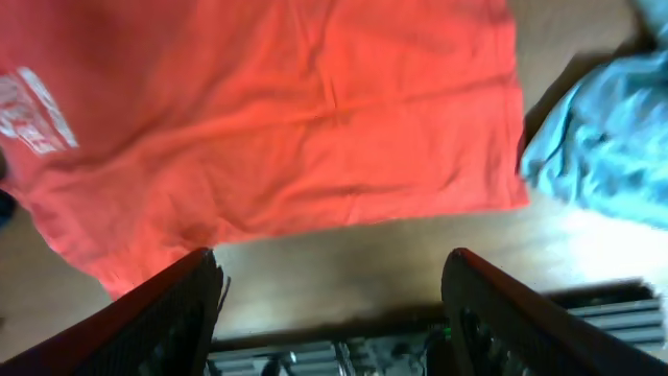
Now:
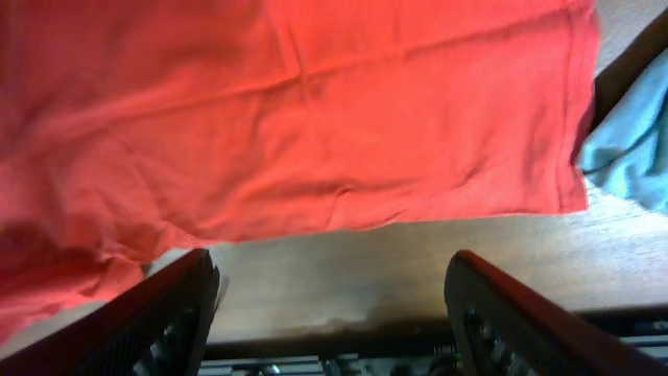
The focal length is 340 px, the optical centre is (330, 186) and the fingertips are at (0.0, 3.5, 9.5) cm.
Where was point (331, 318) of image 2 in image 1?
[342, 308]
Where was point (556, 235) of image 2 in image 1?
[511, 226]
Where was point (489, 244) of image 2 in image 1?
[467, 235]
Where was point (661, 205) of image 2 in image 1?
[573, 198]
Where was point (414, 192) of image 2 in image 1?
[411, 194]
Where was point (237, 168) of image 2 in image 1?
[282, 176]
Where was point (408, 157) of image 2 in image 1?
[407, 168]
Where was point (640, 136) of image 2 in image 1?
[553, 150]
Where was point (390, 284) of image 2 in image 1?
[391, 274]
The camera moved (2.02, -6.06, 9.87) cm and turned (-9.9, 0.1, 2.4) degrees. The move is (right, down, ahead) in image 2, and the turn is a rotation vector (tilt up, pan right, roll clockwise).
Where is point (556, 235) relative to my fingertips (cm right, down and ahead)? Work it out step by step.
Same point in image 1: (511, 226)
Lens distortion: small
Without the rotation = (511, 226) rotated by (9.9, -0.1, -2.4) degrees = (510, 159)
Shift in y = 159 - 235 = -76 px
Pixels from centre = 159 - 186 = -27 px
Depth = (focal length × move down - pixels from centre × move ahead) / shift = (340 × (-6.06) - (-27) × 9.87) / (-76) = (-2060.4 - (-266.49)) / (-76) = -1793.91 / (-76) = 23.6 cm
Right of the camera ≈ 15.9 cm
Down from the camera ≈ 3.4 cm
From the fingertips = (right, down, depth) - fingertips = (15.9, 3.4, 23.6) - (0.0, 3.5, 9.5) = (15.9, -0.1, 14.1) cm
Between the fingers? no
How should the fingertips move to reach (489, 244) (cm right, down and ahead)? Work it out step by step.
Same point in image 1: (467, 235)
Lens distortion: small
Without the rotation = (467, 235) rotated by (9.9, -0.1, -2.4) degrees = (466, 170)
Shift in y = 170 - 244 = -74 px
Pixels from centre = 170 - 186 = -16 px
Depth = (focal length × move down - pixels from centre × move ahead) / shift = (340 × (-6.06) - (-16) × 9.87) / (-74) = (-2060.4 - (-157.92)) / (-74) = -1902.48 / (-74) = 25.7 cm
Right of the camera = (x - centre x) × depth / focal length = (489 - 330) × 25.7 / 340 = 12.0 cm
Down from the camera = (y - centre y) × depth / focal length = (244 - 186) × 25.7 / 340 = 4.4 cm
From the fingertips = (right, down, depth) - fingertips = (12.0, 4.4, 25.7) - (0.0, 3.5, 9.5) = (12.0, 0.9, 16.2) cm
Between the fingers? no
